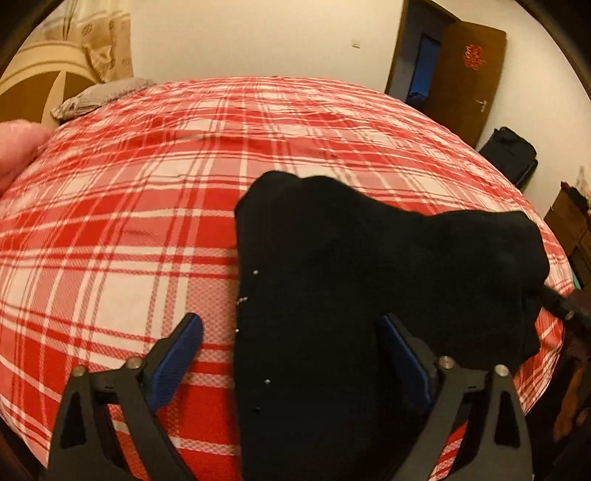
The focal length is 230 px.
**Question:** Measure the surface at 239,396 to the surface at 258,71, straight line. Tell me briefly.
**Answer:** About 2094 mm, straight-line.

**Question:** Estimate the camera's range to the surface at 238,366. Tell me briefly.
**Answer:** Close to 94 mm.

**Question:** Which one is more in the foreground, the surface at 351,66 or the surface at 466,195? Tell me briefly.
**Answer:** the surface at 466,195

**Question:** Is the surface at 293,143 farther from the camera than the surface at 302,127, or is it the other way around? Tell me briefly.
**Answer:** The surface at 302,127 is the farther one.

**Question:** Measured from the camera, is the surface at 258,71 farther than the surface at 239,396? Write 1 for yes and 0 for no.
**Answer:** 1

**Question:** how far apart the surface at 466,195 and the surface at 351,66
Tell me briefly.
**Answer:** They're about 2165 mm apart.

